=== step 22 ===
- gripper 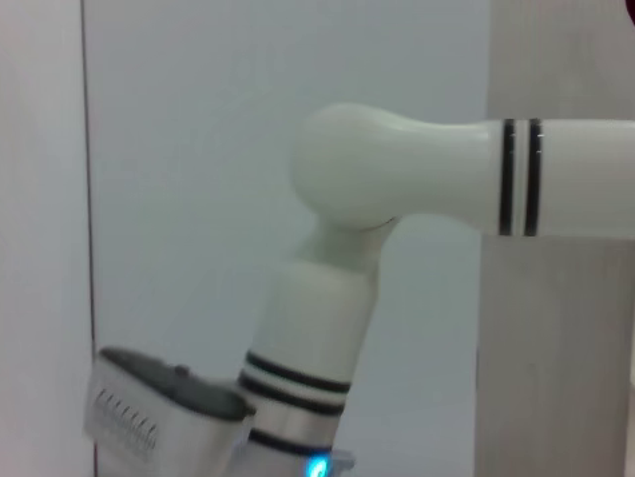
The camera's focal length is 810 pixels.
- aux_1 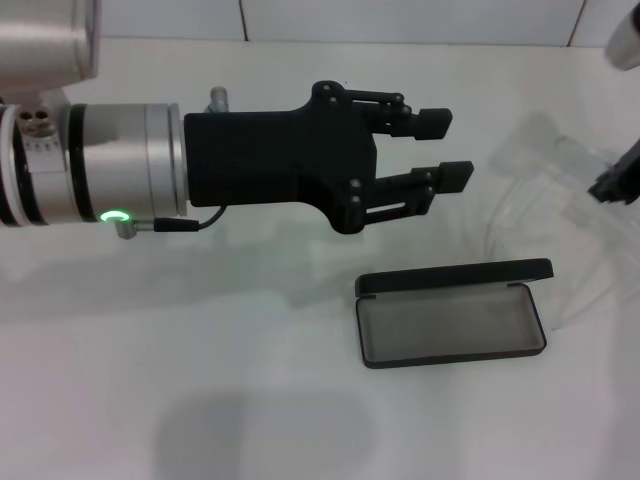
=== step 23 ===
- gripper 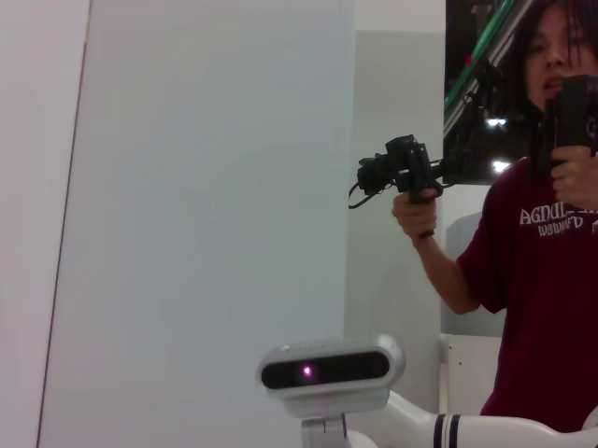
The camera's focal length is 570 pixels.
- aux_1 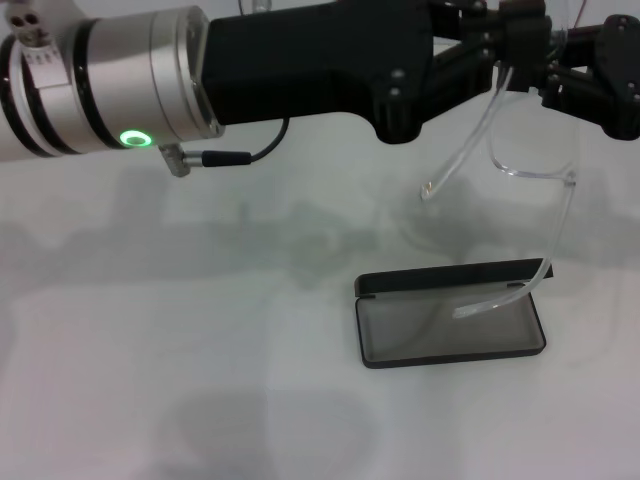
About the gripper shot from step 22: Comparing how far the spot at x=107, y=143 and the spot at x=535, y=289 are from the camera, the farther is the spot at x=535, y=289.
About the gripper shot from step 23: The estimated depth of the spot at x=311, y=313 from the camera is 778 millimetres.
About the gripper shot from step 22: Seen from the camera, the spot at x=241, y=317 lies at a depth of 803 millimetres.
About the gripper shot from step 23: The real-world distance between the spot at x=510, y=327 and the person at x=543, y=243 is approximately 177 millimetres.
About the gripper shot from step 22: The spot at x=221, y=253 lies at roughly 797 millimetres from the camera.
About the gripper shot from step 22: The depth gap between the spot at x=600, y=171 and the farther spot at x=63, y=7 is 370 millimetres.
